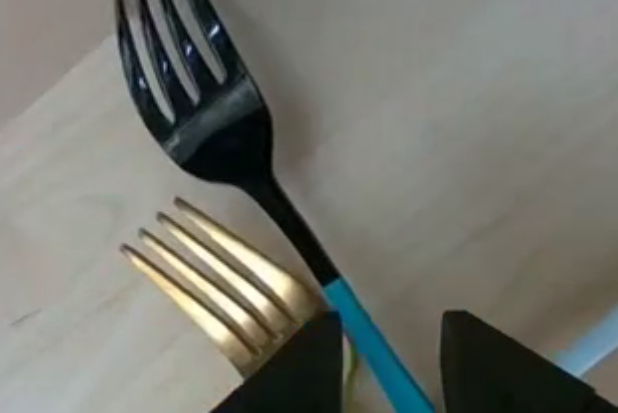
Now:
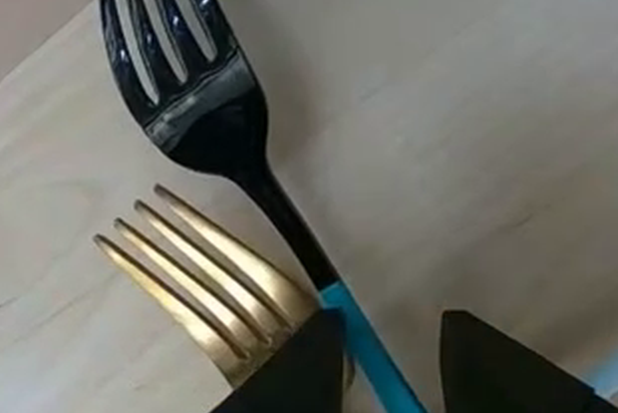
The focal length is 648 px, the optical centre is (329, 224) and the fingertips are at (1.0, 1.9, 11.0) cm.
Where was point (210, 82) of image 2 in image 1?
[220, 103]
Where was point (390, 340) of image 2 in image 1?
[390, 332]
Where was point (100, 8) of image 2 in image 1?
[118, 41]
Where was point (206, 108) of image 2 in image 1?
[217, 127]
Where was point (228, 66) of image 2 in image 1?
[235, 88]
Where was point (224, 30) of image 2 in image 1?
[232, 57]
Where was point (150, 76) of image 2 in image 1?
[167, 99]
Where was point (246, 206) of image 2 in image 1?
[256, 213]
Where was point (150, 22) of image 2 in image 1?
[165, 52]
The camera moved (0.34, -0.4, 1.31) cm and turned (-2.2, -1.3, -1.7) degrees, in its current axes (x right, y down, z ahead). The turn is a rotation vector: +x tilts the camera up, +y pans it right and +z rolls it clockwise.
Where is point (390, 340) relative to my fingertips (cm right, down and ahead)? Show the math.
Match in image 1: (390, 332)
Lens distortion: small
Without the rotation = (390, 332) rotated by (2.2, 1.3, 1.7) degrees = (402, 309)
Shift in y = 309 - 340 = -31 px
Pixels from centre = 309 - 224 = 85 px
Depth = (focal length * move down - pixels from centre * move ahead) / shift = (648 * (-0.4) - 85 * 1.31) / (-31) = (-259.2 - 111.35) / (-31) = -370.55 / (-31) = 12.0 cm
Right of the camera = (x - centre x) * depth / focal length = (390 - 329) * 12.0 / 648 = 1.1 cm
Down from the camera = (y - centre y) * depth / focal length = (340 - 224) * 12.0 / 648 = 2.1 cm
Offset = (right, down, depth) - fingertips = (1.1, 2.1, 12.0) - (1.0, 1.9, 11.0) = (0.1, 0.2, 1.0) cm
Would the fingertips close on that exact spot? maybe
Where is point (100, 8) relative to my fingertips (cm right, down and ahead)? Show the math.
Match in image 1: (118, 41)
Lens distortion: small
Without the rotation = (118, 41) rotated by (2.2, 1.3, 1.7) degrees = (138, 9)
Shift in x = 138 - 100 = 38 px
Pixels from centre = 138 - 329 = -191 px
Depth = (focal length * move right - pixels from centre * move ahead) / shift = (648 * 0.34 - (-191) * 1.31) / 38 = (220.32 - (-250.21)) / 38 = 470.53 / 38 = 12.4 cm
Right of the camera = (x - centre x) * depth / focal length = (100 - 329) * 12.4 / 648 = -4.4 cm
Down from the camera = (y - centre y) * depth / focal length = (8 - 224) * 12.4 / 648 = -4.1 cm
Offset = (right, down, depth) - fingertips = (-4.4, -4.1, 12.4) - (1.0, 1.9, 11.0) = (-5.4, -6.0, 1.4) cm
Would the fingertips close on that exact spot? no
